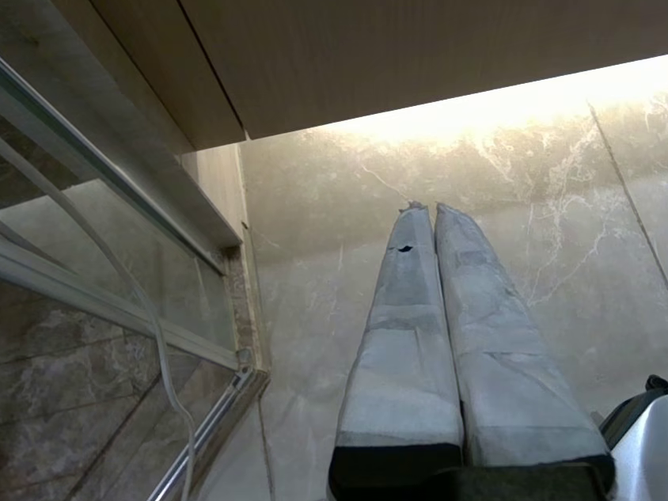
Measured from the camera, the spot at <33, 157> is 33.4cm away.
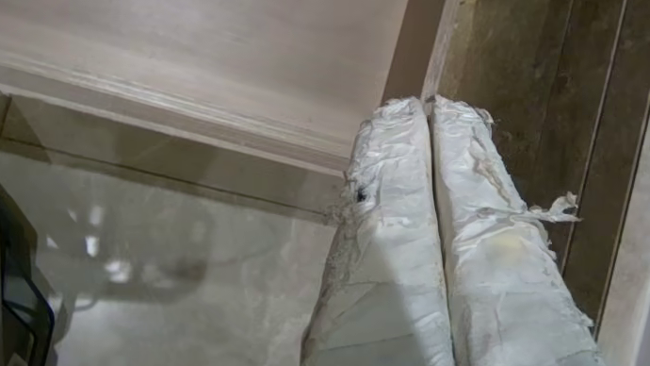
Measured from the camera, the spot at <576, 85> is 58.2cm away.
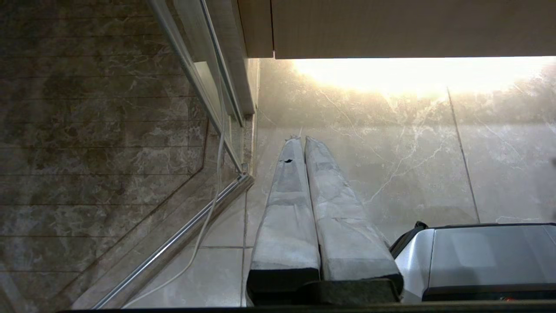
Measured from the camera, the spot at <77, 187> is 68.2cm away.
